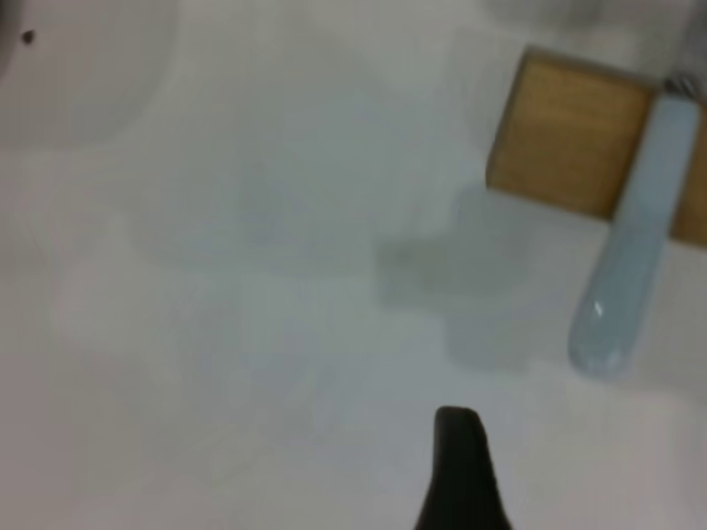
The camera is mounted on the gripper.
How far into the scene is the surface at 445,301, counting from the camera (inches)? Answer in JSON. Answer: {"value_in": 9.3}
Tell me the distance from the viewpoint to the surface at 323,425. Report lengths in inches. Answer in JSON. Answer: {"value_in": 10.3}
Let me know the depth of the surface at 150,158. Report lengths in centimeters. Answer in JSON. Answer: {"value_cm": 24.2}
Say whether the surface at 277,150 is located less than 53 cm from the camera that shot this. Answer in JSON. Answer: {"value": true}
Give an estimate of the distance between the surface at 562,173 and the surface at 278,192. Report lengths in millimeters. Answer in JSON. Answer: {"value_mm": 101}
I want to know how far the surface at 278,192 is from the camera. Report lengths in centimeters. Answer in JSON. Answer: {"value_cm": 23.7}
